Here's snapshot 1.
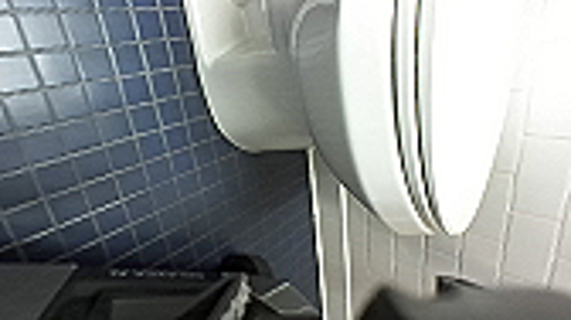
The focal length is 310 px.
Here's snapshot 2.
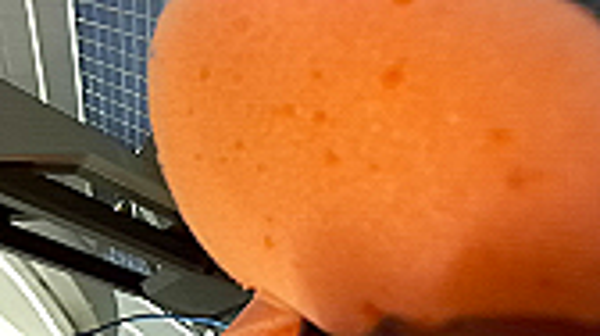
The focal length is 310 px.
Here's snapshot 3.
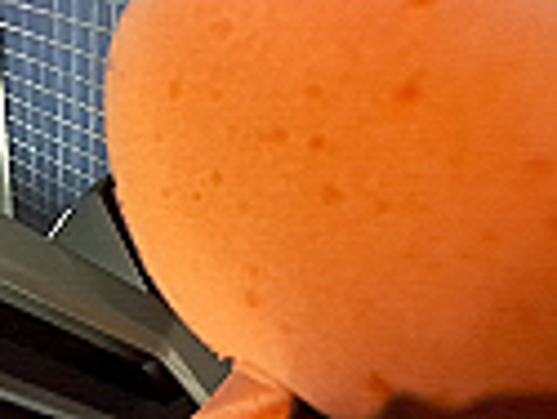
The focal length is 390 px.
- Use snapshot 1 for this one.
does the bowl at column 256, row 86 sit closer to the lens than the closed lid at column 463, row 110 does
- no
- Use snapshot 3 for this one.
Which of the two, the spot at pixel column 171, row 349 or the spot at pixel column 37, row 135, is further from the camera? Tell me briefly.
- The spot at pixel column 37, row 135 lies farther out.
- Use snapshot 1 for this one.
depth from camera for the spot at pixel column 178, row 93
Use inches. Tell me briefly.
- Close to 23.3 inches.
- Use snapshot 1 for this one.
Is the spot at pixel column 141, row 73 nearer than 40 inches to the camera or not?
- yes
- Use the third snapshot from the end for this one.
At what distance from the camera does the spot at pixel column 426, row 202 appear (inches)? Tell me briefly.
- 14.6 inches or so.
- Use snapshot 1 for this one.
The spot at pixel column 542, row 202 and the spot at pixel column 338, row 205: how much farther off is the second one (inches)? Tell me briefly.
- Just about 14.0 inches.
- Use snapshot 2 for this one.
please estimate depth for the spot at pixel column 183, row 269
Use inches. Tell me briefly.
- 12.6 inches or so.
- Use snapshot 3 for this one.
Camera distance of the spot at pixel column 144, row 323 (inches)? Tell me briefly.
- Close to 9.9 inches.
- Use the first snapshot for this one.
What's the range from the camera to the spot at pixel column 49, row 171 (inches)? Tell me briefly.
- 18.1 inches, roughly.
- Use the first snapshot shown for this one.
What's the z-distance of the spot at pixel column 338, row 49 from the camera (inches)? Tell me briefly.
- I'd say 12.1 inches.
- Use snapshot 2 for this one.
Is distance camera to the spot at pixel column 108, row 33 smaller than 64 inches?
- yes
